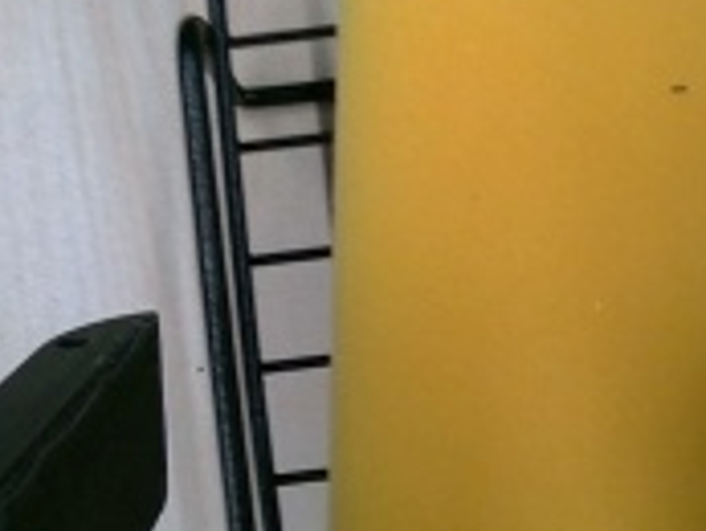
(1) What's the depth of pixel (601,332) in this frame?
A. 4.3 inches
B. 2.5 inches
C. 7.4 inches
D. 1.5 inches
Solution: A. 4.3 inches
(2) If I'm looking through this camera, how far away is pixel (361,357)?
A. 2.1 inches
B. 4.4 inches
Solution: B. 4.4 inches
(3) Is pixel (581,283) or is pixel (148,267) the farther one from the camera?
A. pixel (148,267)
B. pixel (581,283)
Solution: A. pixel (148,267)
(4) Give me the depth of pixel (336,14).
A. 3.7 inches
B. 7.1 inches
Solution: B. 7.1 inches
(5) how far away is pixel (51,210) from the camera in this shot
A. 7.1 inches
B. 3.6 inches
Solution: A. 7.1 inches
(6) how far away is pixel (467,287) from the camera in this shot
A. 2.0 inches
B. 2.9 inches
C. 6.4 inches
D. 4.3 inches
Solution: D. 4.3 inches
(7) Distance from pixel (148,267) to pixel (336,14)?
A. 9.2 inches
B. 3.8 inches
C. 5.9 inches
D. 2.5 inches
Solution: D. 2.5 inches
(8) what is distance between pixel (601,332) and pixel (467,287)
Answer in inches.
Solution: 0.7 inches
